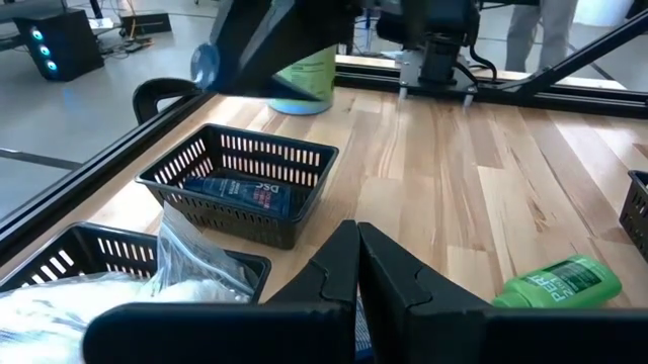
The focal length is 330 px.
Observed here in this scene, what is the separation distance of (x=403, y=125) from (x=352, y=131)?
7.9 centimetres

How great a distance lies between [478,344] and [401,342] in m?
0.028

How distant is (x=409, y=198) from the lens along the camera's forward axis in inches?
13.78

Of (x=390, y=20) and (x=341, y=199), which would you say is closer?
(x=390, y=20)

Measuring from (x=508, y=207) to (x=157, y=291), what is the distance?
330 millimetres

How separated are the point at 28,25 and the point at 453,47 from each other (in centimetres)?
340.4

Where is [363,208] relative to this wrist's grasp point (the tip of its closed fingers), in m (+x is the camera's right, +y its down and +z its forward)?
(0.028, 0.005, 0.226)

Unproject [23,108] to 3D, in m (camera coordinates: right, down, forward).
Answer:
(-2.234, -0.564, 2.399)

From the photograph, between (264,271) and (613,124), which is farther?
(613,124)

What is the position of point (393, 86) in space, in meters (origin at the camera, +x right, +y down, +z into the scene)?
(0.118, -0.173, 0.574)

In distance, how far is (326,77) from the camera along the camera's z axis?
1.583 feet

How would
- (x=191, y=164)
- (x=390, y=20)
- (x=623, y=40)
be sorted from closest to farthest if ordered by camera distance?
(x=390, y=20), (x=191, y=164), (x=623, y=40)

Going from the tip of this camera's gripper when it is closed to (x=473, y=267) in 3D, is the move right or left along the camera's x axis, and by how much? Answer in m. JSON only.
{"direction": "right", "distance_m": 0.115}

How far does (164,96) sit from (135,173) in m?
0.164

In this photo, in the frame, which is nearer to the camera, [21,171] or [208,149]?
[208,149]

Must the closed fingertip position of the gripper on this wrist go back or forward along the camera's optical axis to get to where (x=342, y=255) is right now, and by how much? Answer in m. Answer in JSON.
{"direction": "back", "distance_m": 0.031}

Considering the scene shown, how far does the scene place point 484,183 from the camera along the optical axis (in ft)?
1.227

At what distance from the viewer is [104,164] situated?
0.358 meters

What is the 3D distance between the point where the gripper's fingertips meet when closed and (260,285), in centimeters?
11.4

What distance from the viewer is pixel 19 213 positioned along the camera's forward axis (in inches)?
11.56

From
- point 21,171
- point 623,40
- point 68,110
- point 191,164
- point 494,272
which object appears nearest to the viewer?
point 494,272

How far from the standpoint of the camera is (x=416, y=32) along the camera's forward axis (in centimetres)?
18.7

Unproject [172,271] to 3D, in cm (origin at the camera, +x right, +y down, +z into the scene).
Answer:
(-7.4, 4.2, 15.8)

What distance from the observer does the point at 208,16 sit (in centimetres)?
450.9

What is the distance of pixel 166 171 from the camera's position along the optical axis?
12.09 inches

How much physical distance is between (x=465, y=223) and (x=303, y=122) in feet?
0.875

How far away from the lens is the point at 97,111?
238.5 cm
